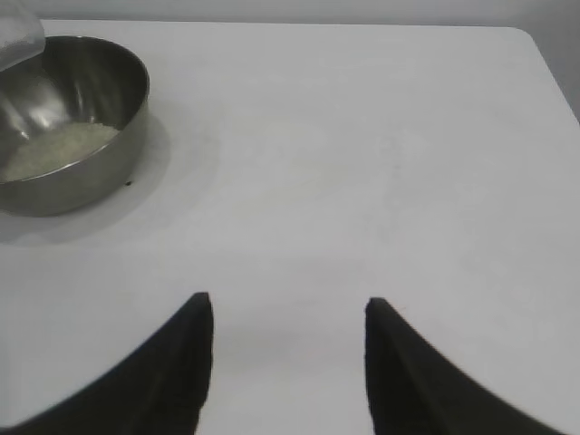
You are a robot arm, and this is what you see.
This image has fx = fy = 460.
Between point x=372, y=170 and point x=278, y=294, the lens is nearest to point x=278, y=294.
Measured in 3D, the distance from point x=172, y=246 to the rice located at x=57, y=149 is 7.2 inches.
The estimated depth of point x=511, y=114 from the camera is 20.3 inches.
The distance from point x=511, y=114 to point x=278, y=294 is 13.3 inches.
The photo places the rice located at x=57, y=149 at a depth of 19.0 inches.
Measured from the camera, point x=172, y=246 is 16.1 inches away.
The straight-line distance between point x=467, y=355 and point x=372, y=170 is 7.7 inches.
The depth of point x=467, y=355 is 13.4 inches.
